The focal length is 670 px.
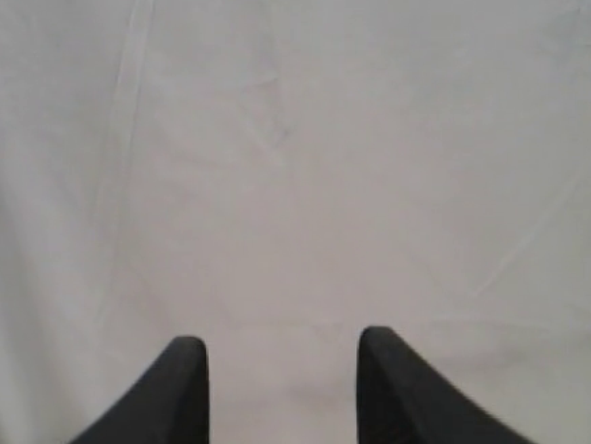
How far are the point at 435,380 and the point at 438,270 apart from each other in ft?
1.974

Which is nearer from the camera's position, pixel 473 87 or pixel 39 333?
pixel 473 87

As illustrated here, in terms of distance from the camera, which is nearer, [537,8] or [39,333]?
[537,8]

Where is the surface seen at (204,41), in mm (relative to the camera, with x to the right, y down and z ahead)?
(-96, -189, 698)

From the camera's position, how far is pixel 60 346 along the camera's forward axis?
2.446 feet

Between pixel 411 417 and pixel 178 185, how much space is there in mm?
647

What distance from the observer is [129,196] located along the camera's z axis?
28.43 inches

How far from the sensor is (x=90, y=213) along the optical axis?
729 mm

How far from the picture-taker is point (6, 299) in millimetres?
748

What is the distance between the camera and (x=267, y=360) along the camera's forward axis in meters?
0.714

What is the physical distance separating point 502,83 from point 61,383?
1.871 feet

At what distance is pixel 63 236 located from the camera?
28.95 inches

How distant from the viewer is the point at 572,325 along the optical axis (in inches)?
26.40

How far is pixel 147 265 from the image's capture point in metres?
0.725

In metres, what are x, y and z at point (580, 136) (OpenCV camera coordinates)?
(0.271, -0.081, 0.660)

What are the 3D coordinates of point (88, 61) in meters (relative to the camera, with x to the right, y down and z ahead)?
(-0.224, -0.174, 0.717)

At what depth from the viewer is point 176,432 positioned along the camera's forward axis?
0.087 m

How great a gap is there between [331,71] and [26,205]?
36.8cm

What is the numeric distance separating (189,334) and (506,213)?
35.2cm

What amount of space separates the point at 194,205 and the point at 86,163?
13.2 cm
